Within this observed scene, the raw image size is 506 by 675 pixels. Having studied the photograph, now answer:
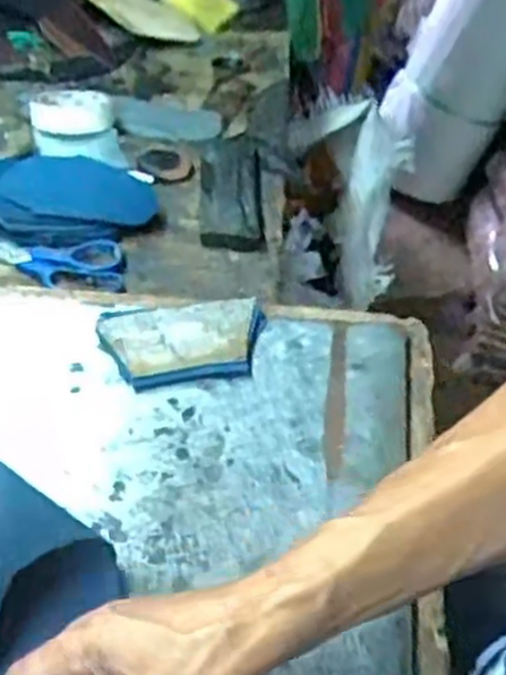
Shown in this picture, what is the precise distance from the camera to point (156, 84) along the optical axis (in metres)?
1.001

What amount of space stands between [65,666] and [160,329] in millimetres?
294

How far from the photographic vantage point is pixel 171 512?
0.531 meters

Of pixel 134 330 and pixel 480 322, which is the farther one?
pixel 480 322

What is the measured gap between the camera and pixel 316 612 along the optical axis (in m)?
0.375

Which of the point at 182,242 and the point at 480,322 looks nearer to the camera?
the point at 182,242

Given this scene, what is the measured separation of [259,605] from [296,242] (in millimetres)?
937

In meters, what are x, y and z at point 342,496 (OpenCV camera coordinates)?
(0.056, 0.100, 0.538)

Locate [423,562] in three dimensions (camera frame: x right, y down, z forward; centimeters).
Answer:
(7.7, 10.2, 39.0)

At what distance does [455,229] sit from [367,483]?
1.724 meters

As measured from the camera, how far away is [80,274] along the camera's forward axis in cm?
70.9

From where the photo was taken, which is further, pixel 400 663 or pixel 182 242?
pixel 182 242

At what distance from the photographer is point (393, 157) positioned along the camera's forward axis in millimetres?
1221

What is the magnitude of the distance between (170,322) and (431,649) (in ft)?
0.944

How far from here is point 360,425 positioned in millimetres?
578

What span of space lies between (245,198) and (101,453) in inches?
12.90

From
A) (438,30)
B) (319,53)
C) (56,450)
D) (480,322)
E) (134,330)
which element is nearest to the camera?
(56,450)

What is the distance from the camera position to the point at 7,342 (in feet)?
2.065

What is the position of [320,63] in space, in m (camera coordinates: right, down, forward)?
(0.090, -0.372, 1.230)

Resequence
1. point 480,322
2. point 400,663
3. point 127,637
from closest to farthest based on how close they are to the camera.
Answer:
point 127,637 < point 400,663 < point 480,322

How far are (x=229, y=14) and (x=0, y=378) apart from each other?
677mm

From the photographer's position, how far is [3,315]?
65.2 centimetres

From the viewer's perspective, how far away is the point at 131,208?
30.22 inches
